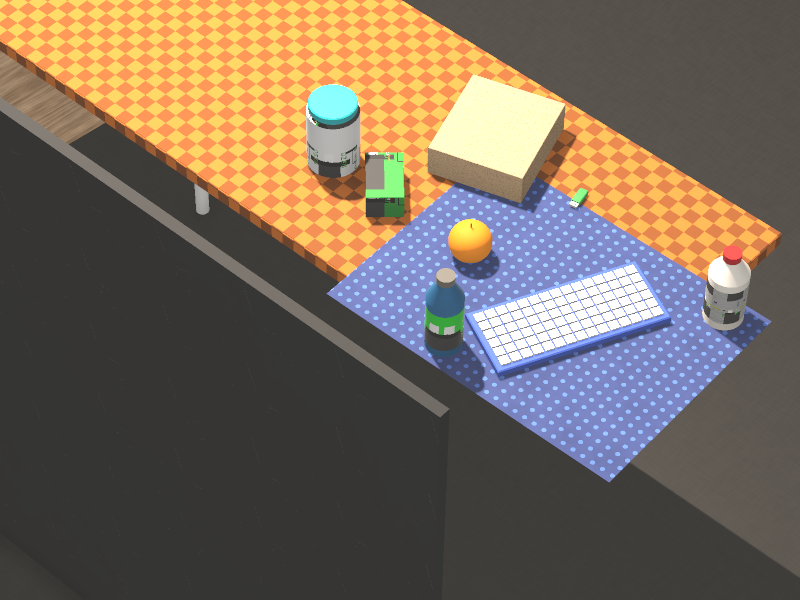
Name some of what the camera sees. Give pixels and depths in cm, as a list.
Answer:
- jar (333, 131): 431.0 cm
- box (384, 184): 432.8 cm

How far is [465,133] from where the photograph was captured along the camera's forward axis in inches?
172.77

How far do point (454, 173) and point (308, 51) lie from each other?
397 millimetres

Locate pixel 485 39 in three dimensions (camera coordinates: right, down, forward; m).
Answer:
(0.193, -0.588, 5.954)

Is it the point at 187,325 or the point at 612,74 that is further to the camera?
the point at 612,74

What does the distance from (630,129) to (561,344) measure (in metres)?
1.702

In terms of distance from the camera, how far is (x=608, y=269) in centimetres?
425.8

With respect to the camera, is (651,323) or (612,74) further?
(612,74)

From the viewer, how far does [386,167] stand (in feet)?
14.283

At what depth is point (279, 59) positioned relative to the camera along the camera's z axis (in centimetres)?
458.5

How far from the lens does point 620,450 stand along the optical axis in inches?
158.89

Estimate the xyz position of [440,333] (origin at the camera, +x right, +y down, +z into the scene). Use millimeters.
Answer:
(63, 52, 4109)

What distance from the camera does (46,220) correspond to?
4.114m

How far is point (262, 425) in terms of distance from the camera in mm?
4014

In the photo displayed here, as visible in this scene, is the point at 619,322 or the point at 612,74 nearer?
the point at 619,322

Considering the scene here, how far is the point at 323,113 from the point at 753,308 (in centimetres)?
146.0

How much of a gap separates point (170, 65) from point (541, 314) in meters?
0.847

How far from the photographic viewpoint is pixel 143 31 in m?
4.627
